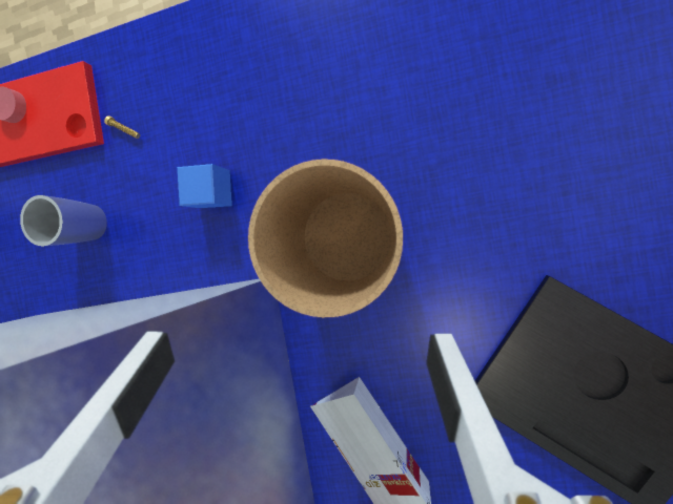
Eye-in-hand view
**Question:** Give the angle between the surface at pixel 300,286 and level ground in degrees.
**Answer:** Roughly 87°

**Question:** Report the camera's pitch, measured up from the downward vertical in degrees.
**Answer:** Roughly 11°

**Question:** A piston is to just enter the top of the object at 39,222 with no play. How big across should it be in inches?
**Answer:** Roughly 1.6 inches

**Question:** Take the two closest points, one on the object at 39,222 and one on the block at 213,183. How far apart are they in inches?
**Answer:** Roughly 4.1 inches

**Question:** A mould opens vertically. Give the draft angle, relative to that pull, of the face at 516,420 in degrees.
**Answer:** Roughly 90°

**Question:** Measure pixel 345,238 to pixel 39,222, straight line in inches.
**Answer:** Roughly 11.5 inches

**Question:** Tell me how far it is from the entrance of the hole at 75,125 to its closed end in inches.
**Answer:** Roughly 0.3 inches

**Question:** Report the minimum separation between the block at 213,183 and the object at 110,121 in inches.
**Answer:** Roughly 2.8 inches

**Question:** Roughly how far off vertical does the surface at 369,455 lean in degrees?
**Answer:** Roughly 58°

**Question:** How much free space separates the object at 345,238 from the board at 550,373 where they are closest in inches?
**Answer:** Roughly 4.6 inches

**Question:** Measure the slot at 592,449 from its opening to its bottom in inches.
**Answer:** Roughly 0.2 inches

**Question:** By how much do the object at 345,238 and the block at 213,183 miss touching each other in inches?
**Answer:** Roughly 2.8 inches

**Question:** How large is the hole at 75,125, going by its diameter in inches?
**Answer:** Roughly 1.0 inches

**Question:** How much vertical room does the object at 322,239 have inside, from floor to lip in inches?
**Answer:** Roughly 3.9 inches

